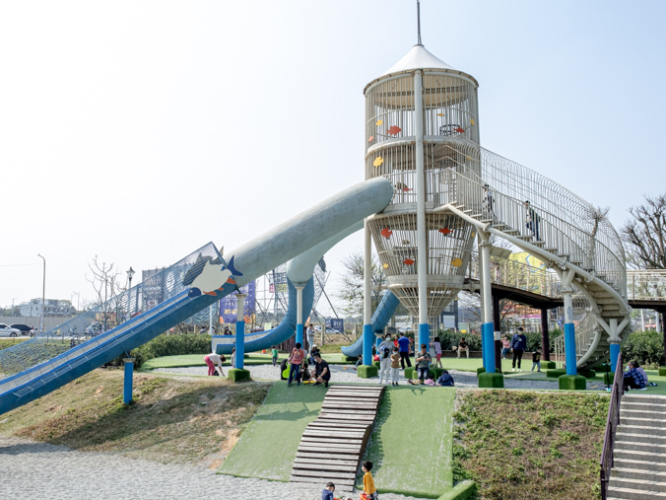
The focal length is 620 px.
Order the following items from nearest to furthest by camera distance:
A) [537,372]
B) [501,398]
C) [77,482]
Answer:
[77,482] → [501,398] → [537,372]

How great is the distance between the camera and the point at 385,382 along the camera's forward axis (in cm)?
1963

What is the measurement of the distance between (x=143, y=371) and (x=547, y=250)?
15846mm

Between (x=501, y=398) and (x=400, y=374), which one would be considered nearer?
(x=501, y=398)

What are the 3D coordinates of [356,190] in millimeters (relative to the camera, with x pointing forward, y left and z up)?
(23794, -861, 2266)

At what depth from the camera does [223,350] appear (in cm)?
3292

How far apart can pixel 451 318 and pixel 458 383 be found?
110ft

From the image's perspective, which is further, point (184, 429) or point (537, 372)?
point (537, 372)

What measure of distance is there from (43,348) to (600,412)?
655 inches

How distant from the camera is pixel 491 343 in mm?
22047

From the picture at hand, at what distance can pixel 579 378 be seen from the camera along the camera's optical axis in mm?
18069

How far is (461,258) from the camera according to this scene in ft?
84.7

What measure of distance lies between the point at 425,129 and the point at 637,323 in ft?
118

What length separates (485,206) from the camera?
74.8ft

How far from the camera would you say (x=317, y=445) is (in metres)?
15.2

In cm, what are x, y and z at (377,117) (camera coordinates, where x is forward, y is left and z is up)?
(2659, -189, 565)

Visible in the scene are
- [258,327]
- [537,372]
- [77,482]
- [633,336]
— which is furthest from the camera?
[258,327]

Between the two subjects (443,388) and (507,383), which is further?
(507,383)

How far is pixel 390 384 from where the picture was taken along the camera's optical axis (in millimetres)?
18900

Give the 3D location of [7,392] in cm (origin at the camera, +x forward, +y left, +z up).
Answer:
(1738, 948, -414)

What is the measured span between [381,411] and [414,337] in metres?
21.7

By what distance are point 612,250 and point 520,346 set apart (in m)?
6.81

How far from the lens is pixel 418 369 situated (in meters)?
19.3
